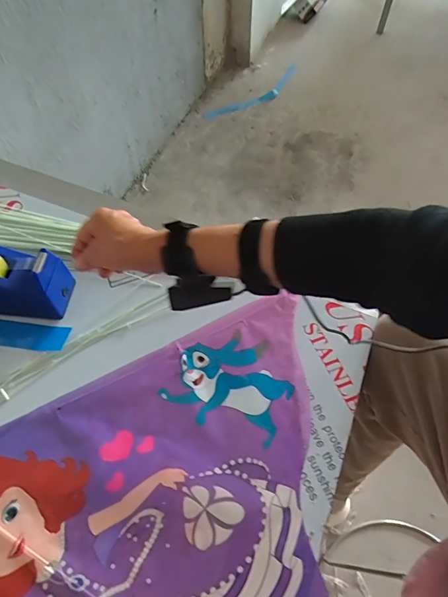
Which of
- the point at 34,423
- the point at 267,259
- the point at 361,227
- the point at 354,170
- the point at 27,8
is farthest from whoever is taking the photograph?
the point at 354,170

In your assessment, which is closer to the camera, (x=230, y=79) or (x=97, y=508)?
(x=97, y=508)

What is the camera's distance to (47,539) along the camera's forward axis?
0.442m

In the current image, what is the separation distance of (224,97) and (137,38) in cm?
55.2

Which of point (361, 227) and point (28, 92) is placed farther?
point (28, 92)

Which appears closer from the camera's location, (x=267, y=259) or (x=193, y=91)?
(x=267, y=259)

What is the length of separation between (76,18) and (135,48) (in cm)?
24.9

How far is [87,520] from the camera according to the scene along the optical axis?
0.452m

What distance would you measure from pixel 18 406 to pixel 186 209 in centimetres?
90.9

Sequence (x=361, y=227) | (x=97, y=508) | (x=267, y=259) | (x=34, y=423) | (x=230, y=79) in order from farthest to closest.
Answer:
1. (x=230, y=79)
2. (x=34, y=423)
3. (x=97, y=508)
4. (x=267, y=259)
5. (x=361, y=227)

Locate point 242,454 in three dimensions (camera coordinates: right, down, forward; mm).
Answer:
(22, 190, 492)

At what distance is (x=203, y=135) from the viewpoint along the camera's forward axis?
1515 mm

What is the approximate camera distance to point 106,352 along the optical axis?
56.2 centimetres

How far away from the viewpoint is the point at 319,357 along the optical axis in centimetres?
56.0

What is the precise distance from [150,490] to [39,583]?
0.139 metres

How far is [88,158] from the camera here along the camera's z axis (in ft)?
3.601

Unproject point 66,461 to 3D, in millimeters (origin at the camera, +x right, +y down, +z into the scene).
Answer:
(-189, 196, 483)

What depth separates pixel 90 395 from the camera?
52.3cm

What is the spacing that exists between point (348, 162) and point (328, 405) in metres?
1.148

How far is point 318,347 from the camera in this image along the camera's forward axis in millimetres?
568

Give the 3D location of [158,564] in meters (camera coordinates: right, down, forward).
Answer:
(-0.070, 0.287, 0.434)

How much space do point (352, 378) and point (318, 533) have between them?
0.194 meters

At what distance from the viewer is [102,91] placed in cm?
108.2
